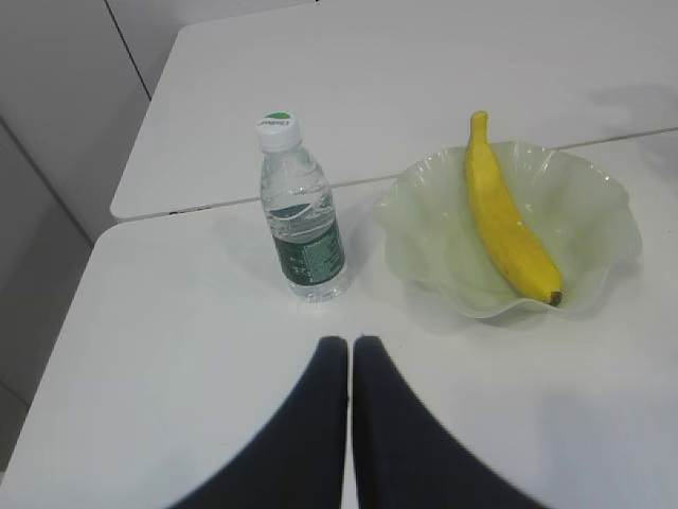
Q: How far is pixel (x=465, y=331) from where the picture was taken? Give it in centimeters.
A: ~43.1 centimeters
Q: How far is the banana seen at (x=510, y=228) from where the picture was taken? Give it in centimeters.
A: ~45.9 centimeters
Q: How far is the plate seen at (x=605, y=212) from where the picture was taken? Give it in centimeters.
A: ~44.6 centimeters
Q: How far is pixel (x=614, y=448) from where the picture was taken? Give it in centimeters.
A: ~34.7 centimeters
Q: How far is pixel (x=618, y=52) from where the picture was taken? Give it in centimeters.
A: ~72.3 centimeters
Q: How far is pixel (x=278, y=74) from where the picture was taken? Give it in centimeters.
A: ~83.9 centimeters
